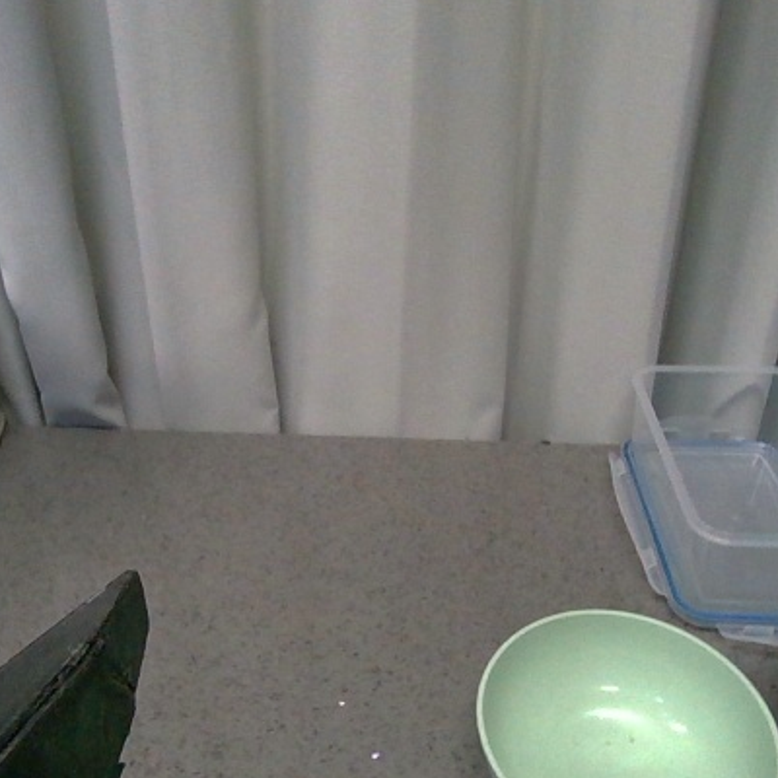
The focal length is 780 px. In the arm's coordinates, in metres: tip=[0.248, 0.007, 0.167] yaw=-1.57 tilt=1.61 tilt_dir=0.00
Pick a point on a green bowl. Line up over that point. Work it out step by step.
Green bowl: at (631, 730)
Going straight down, the gripper lands: below the image
Gap right in the image ~ 0.113 m
Gap up in the image ~ 0.206 m
Image right, in the arm's axes = (cos(yaw), sin(yaw)) = (cos(-1.57), sin(-1.57)) = (0.001, -1.000)
Image up, in the arm's axes = (-sin(yaw), cos(yaw)) = (1.000, 0.001)
Move = gap right * image right + gap up * image up = 0.113 * (0.001, -1.000) + 0.206 * (1.000, 0.001) = (0.206, -0.113) m
New position = tip + move = (0.248, 0.007) + (0.206, -0.113) = (0.454, -0.106) m
Distance to move = sqrt(0.206**2 + (-0.113)**2) = 0.235 m
Lined up before moving (within 0.02 m)? 0.235 >= 0.02, so no
